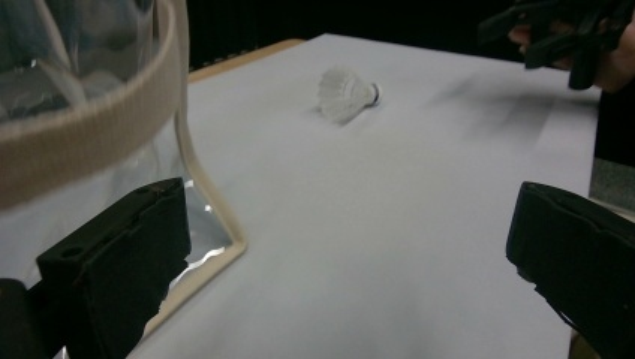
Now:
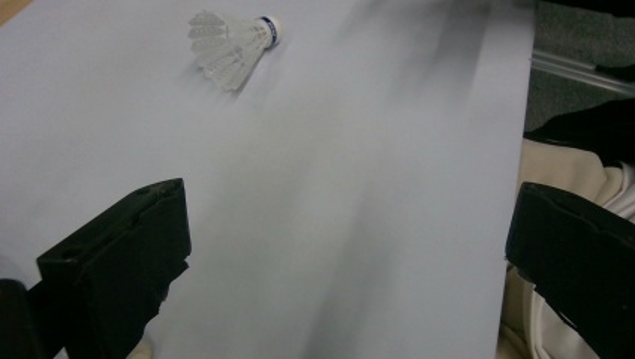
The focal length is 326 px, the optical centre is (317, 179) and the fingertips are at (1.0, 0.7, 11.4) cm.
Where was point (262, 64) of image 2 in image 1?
[363, 114]
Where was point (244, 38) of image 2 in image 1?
[357, 91]
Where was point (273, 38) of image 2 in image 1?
[375, 99]
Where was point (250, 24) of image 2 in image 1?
[363, 82]
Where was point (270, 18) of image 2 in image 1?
[377, 86]
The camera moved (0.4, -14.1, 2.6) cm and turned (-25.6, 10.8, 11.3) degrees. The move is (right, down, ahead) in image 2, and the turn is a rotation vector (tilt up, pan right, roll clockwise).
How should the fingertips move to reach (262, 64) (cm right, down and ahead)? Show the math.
Match in image 1: (363, 114)
Lens distortion: small
Corrected for the turn = (363, 114) rotated by (25.6, -10.8, -11.3) degrees = (270, -68)
Shift in y = -68 - 64 = -132 px
Pixels from centre = -68 - 179 = -247 px
Depth = (focal length · move down - pixels from centre · move ahead) / shift = (326 · (-14.1) - (-247) · 2.6) / (-132) = (-4596.6 - (-642.2)) / (-132) = -3954.4 / (-132) = 30.0 cm
Right of the camera = (x - centre x) · depth / focal length = (262 - 317) · 30.0 / 326 = -5.1 cm
Down from the camera = (y - centre y) · depth / focal length = (64 - 179) · 30.0 / 326 = -10.6 cm
From the fingertips = (right, down, depth) - fingertips = (-5.1, -10.6, 30.0) - (1.0, 0.7, 11.4) = (-6.1, -11.3, 18.6) cm
Is that point where the fingertips would close? no
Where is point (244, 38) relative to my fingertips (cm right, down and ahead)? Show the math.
Match in image 1: (357, 91)
Lens distortion: small
Corrected for the turn = (357, 91) rotated by (25.6, -10.8, -11.3) degrees = (257, -103)
Shift in y = -103 - 38 = -141 px
Pixels from centre = -103 - 179 = -282 px
Depth = (focal length · move down - pixels from centre · move ahead) / shift = (326 · (-14.1) - (-282) · 2.6) / (-141) = (-4596.6 - (-733.2)) / (-141) = -3863.4 / (-141) = 27.4 cm
Right of the camera ≈ -6.2 cm
Down from the camera ≈ -12.0 cm
From the fingertips = (right, down, depth) - fingertips = (-6.2, -12.0, 27.4) - (1.0, 0.7, 11.4) = (-7.2, -12.7, 16.0) cm
Is that point where the fingertips would close? no
